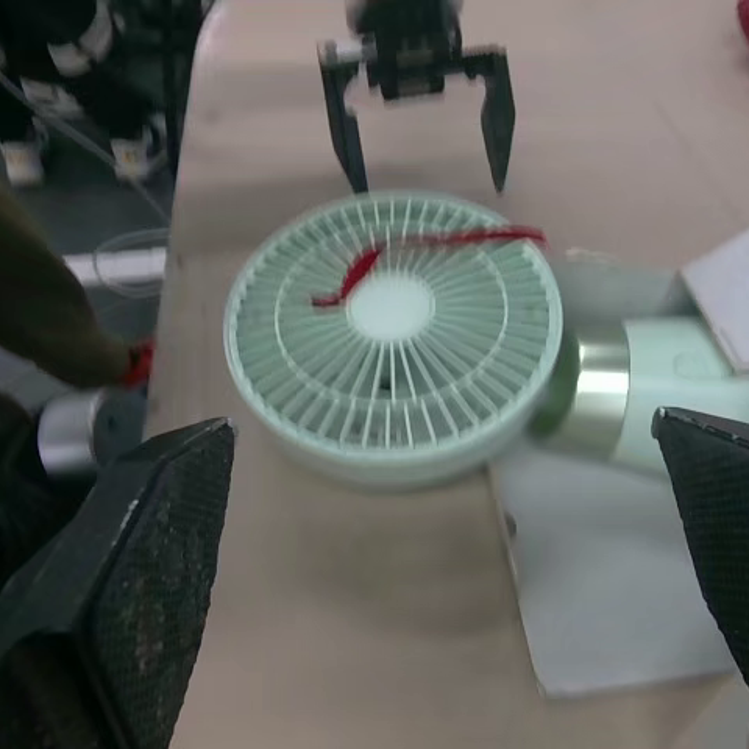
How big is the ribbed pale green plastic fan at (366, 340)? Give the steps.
Real span ≈ 13.4 cm
Endpoints: (225, 340), (559, 340)
Apparent span = 559 − 225 = 334 px
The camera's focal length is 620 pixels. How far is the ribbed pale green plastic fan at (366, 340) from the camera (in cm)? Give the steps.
Distance from the camera = focal length × real span / apparent span = 620 × 13.4 / 334 = 24.9 cm
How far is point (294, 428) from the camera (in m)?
0.23
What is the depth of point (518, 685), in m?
0.23
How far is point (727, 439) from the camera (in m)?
0.08
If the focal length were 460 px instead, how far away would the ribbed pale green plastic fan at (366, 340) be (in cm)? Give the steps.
Distance from the camera = focal length × real span / apparent span = 460 × 13.4 / 334 = 18.5 cm
